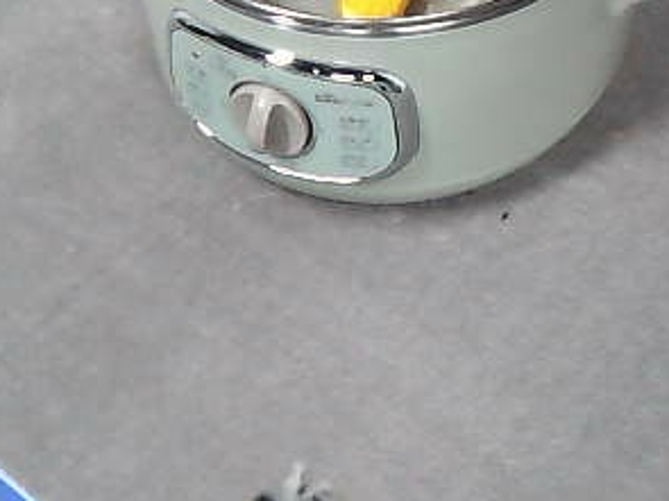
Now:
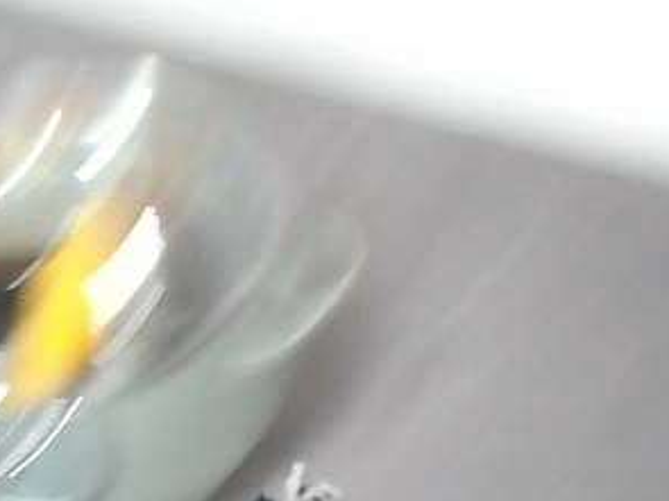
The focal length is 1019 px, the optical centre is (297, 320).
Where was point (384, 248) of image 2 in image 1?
out of view
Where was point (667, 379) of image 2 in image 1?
out of view
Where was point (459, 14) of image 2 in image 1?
out of view
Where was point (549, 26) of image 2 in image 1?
out of view
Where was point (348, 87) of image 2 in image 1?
out of view
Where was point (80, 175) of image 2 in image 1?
out of view
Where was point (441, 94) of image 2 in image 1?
out of view
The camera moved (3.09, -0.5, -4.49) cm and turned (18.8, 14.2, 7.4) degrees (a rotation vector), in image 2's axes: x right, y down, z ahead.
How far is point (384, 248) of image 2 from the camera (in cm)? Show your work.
Same point in image 1: out of view, so can't triangulate
Depth by eye ≈ 73.7 cm
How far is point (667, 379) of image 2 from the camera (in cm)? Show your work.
Same point in image 1: out of view, so can't triangulate
Depth by eye ≈ 65.6 cm
